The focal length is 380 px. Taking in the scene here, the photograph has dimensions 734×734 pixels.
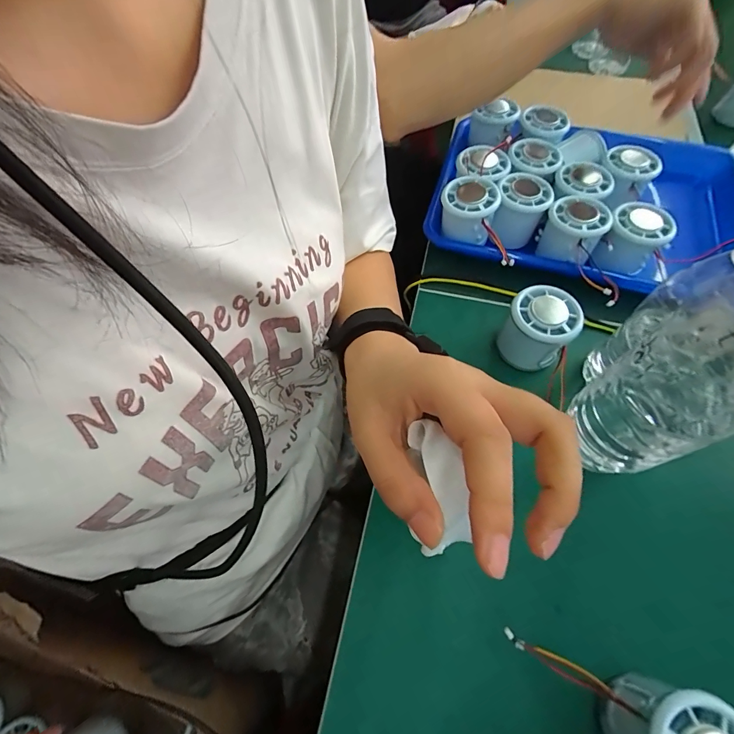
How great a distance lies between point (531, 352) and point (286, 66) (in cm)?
25.7

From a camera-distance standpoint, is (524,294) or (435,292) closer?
(524,294)

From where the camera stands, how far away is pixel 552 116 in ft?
1.468

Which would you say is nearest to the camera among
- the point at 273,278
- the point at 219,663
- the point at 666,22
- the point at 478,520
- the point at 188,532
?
the point at 478,520

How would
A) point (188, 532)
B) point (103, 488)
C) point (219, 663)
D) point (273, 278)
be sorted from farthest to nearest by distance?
point (219, 663), point (188, 532), point (273, 278), point (103, 488)

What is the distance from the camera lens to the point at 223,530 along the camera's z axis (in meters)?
0.323

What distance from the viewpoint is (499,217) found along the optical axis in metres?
0.382

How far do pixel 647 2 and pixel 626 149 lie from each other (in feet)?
0.405

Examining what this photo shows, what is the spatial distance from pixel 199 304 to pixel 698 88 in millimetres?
473

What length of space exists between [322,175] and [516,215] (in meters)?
0.236

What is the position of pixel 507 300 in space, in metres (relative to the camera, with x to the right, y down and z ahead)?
(0.139, -0.065, 0.376)

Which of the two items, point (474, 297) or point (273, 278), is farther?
point (474, 297)

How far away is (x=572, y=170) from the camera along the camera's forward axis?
1.294 feet

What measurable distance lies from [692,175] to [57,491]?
2.225 feet

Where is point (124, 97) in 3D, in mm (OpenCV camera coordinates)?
(-86, -95, 134)

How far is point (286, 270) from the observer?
0.221 meters

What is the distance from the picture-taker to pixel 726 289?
24.9 cm

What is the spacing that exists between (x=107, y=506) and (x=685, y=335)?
1.139 feet

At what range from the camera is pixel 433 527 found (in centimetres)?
15.5

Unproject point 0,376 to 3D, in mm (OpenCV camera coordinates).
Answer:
(-123, 3, 128)

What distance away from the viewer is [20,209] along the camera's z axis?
0.377 ft

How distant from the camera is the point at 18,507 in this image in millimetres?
152

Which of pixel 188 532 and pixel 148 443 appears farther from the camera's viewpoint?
pixel 188 532
